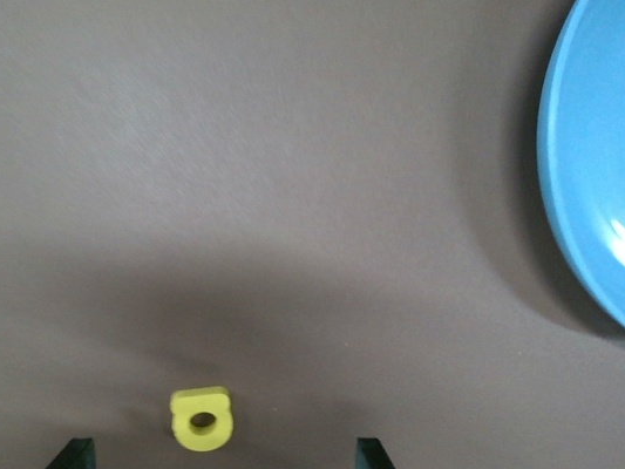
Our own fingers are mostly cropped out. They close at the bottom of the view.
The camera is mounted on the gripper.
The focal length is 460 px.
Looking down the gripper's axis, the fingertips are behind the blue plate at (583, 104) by 3.5 cm.
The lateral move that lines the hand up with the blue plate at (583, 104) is 14.7 cm right.
